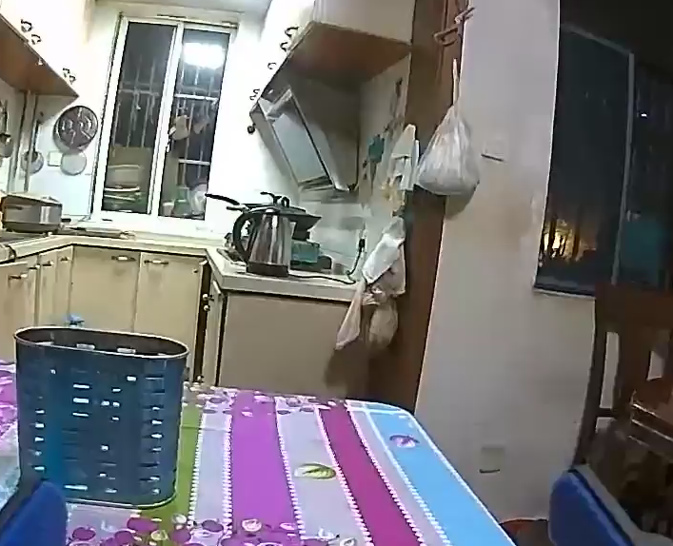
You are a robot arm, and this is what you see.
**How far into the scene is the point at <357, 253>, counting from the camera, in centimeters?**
239.0 centimeters

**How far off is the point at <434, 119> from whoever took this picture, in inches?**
66.3 inches

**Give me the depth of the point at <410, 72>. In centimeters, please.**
190.0 centimeters

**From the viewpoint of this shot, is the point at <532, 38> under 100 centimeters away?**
no

